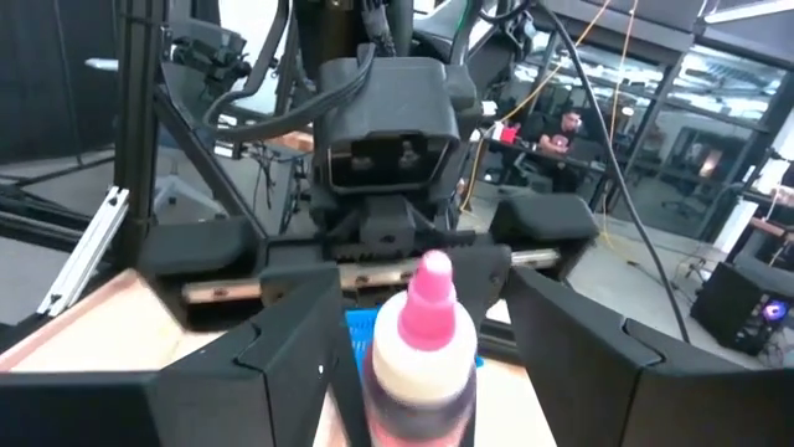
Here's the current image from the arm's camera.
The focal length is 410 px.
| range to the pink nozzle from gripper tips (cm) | 1.7 |
